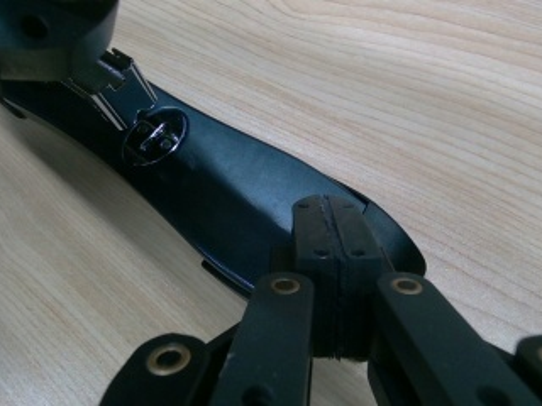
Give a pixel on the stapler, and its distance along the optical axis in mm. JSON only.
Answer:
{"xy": [254, 195], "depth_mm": 124}

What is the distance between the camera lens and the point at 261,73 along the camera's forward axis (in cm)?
17.3

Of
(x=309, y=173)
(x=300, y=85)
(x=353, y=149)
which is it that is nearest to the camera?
(x=309, y=173)

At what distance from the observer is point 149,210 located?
149 millimetres

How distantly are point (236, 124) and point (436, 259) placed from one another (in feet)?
0.319

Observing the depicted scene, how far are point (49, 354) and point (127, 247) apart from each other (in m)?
0.043

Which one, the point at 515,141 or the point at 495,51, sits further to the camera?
the point at 495,51

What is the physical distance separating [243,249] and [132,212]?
5.9cm

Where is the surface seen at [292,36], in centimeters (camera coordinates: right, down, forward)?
(1.1, -8.2, 18.1)

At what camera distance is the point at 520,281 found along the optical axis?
0.366ft

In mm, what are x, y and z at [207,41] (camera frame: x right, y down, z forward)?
(-32, -83, 190)

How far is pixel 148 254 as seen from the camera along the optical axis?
140mm

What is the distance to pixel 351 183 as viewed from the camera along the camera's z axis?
5.43 inches

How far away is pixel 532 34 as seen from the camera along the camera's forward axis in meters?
0.155

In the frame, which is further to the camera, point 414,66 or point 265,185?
point 414,66

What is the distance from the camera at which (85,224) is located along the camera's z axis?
151mm

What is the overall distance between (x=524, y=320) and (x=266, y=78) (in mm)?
138

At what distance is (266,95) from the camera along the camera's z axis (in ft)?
0.544
